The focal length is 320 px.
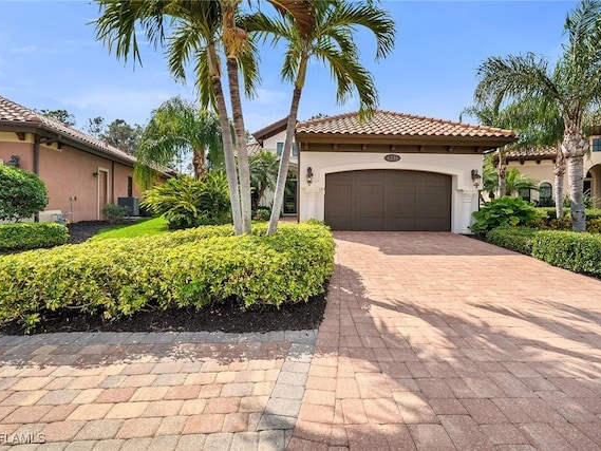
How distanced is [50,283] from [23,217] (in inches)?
285

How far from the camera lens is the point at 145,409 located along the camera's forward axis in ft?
7.64

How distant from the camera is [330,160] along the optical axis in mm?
12256

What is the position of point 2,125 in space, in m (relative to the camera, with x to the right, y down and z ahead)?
(-9.16, -3.09, 10.13)

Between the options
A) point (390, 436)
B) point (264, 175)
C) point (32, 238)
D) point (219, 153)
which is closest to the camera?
point (390, 436)

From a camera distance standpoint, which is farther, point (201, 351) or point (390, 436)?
point (201, 351)

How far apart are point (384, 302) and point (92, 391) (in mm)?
3523

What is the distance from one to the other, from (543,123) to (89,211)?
1935 centimetres

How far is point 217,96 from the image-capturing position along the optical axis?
5.22m

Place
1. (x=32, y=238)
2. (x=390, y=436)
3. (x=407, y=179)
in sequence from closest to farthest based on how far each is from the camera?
1. (x=390, y=436)
2. (x=32, y=238)
3. (x=407, y=179)

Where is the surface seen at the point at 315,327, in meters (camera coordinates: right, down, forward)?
(0.18, 1.20, 3.72)

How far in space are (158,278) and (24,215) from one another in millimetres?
7955

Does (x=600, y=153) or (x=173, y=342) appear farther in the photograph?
(x=600, y=153)

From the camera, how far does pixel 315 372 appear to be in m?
2.80

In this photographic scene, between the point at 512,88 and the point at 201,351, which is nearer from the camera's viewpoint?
the point at 201,351

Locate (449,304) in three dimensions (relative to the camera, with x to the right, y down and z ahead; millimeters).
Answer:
(2143, 1135, 4497)

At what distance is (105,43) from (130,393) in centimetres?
460

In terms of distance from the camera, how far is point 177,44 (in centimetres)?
566

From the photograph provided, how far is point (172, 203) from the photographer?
38.1 feet

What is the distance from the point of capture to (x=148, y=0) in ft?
13.6

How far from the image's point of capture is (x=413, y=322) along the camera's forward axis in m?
3.86

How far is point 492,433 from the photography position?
204 centimetres

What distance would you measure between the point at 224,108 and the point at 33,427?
4569 mm
